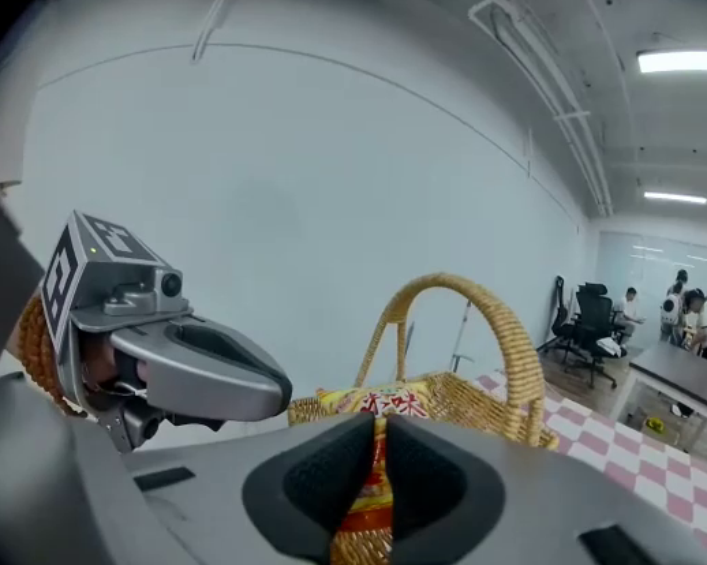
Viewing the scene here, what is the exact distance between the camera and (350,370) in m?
1.01

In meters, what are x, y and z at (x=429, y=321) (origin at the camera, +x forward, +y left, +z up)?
(1.165, -0.456, -0.232)

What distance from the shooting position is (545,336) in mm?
2084

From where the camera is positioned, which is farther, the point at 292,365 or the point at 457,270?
the point at 457,270

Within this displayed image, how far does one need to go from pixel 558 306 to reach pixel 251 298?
10.956 ft

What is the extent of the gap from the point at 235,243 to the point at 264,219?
0.15m

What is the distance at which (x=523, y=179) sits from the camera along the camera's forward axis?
55.52 inches

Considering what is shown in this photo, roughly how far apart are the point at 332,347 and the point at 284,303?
31.1 centimetres

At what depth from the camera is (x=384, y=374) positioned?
1111 mm

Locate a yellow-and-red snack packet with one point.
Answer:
(370, 403)

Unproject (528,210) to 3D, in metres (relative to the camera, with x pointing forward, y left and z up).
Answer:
(1.492, -1.614, 0.731)

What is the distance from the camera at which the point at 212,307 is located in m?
0.76

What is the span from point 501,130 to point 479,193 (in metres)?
0.74

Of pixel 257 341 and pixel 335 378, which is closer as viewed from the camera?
pixel 257 341

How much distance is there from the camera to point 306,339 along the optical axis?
91.7 centimetres

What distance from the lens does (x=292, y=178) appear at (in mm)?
814

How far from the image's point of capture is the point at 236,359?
0.13m

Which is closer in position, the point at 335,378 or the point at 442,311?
the point at 335,378
